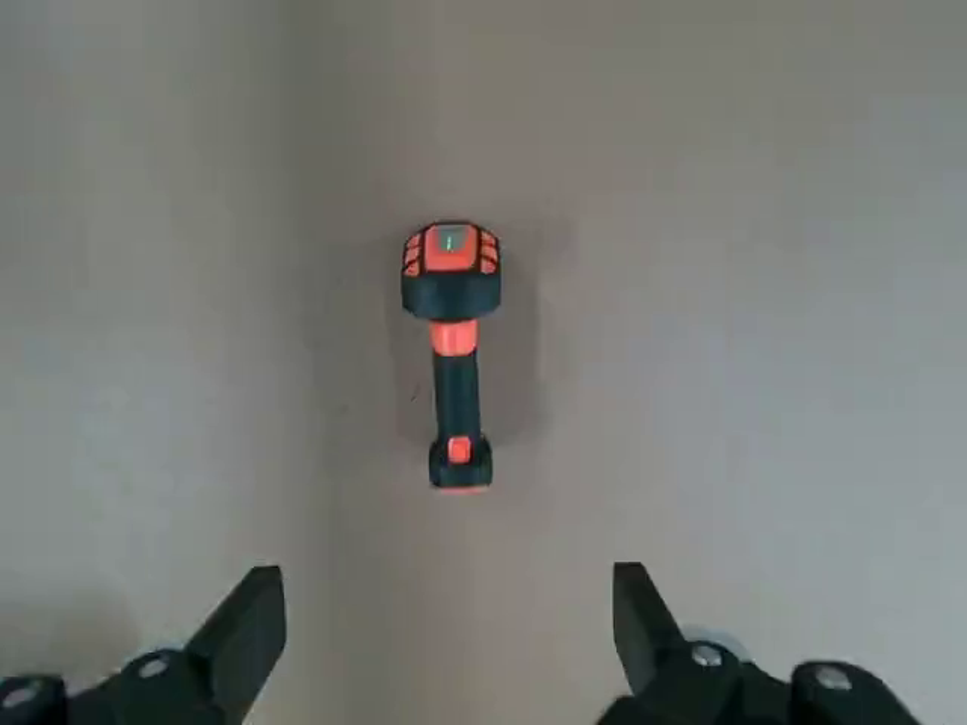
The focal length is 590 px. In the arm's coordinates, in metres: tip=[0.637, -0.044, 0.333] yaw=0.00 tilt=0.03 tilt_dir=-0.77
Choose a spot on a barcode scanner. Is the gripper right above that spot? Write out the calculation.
Barcode scanner: at (451, 358)
Going straight down, the gripper lands at: (466, 392)
Error right in the picture: about -0.010 m
Error up in the picture: about 0.024 m
Picture right, in the arm's axes = (cos(yaw), sin(yaw)) = (cos(0.00), sin(0.00)) = (1.000, 0.000)
Picture up, in the arm's axes = (-sin(yaw), cos(yaw)) = (0.000, 1.000)
Move = error right * picture right + error up * picture up = -0.010 * (1.000, 0.000) + 0.024 * (0.000, 1.000) = (-0.010, 0.024) m
Goal = tip + move = (0.637, -0.044) + (-0.010, 0.024) = (0.627, -0.020) m
Length of the move = sqrt((-0.010)^2 + 0.024^2) = 0.026 m
Lined up (within 0.02 m)? 0.026 >= 0.02, so no
